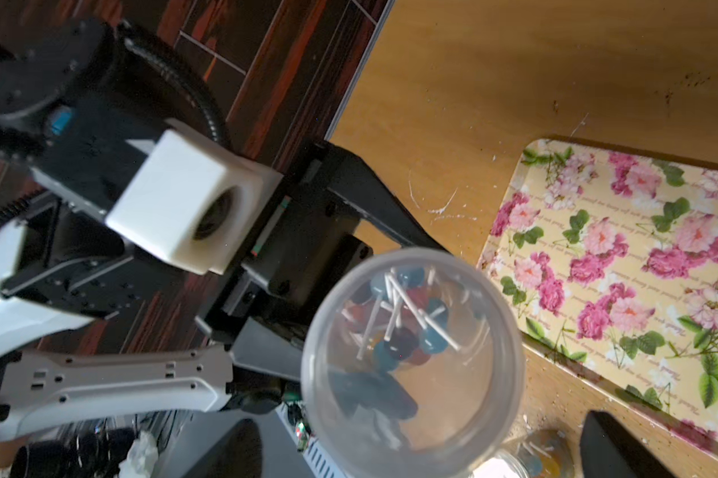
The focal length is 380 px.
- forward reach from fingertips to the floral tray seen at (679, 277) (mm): 226
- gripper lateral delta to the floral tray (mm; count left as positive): -235
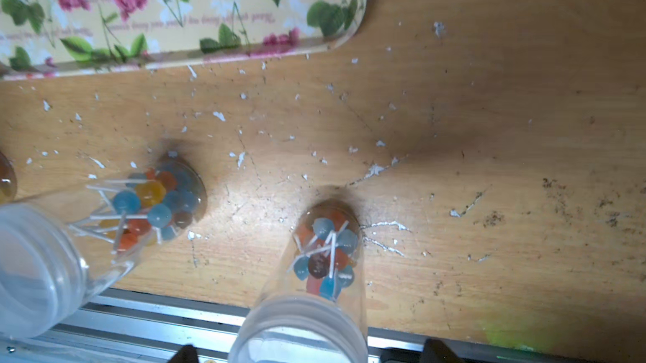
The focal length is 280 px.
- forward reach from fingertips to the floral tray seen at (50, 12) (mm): 168
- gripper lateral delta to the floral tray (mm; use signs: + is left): +183
